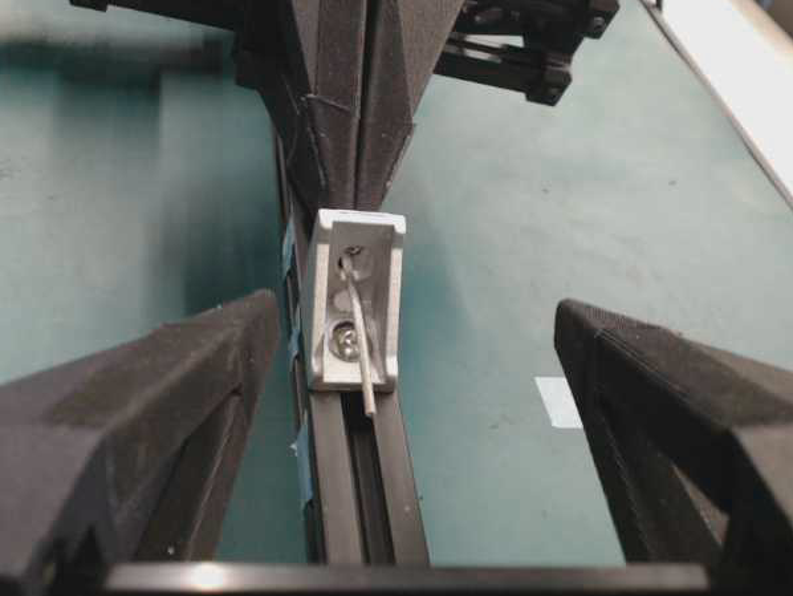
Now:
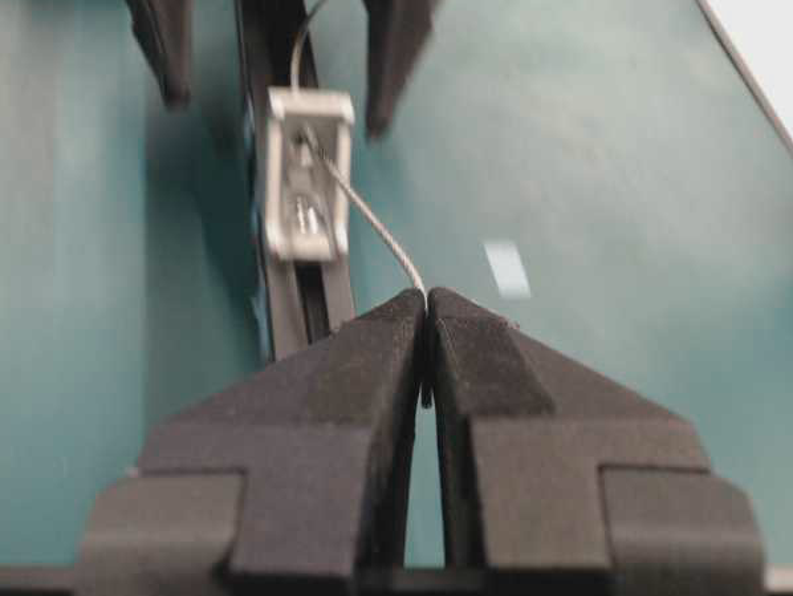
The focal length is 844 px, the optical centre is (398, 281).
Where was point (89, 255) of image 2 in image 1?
hidden
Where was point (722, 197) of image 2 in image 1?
[777, 319]
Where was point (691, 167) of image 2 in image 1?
[742, 288]
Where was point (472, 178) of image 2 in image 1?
[517, 300]
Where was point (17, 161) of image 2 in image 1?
[41, 281]
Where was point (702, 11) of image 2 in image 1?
[736, 130]
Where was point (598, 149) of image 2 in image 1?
[645, 269]
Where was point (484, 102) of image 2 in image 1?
[524, 221]
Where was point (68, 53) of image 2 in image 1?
[97, 171]
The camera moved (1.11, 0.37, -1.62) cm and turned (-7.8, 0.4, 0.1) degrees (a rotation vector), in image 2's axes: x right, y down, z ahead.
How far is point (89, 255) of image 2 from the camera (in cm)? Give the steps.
Same point in image 1: hidden, so can't triangulate
Depth ≈ 22.9 cm
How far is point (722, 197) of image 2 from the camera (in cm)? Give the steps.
Same point in image 1: (777, 319)
Lens distortion: small
Corrected for the turn = (777, 319) rotated by (7.8, -0.4, -0.1) degrees = (771, 203)
Parallax in x = 771 − 722 = 49 px
Pixels from centre = 771 − 398 = 373 px
Depth = (focal length × move right − pixels from centre × move ahead) ÷ parallax = (844 × 1.11 − 373 × (-1.62)) ÷ 49 = (936.84 − (-604.26)) ÷ 49 = 1541.1 ÷ 49 = 31.5 cm
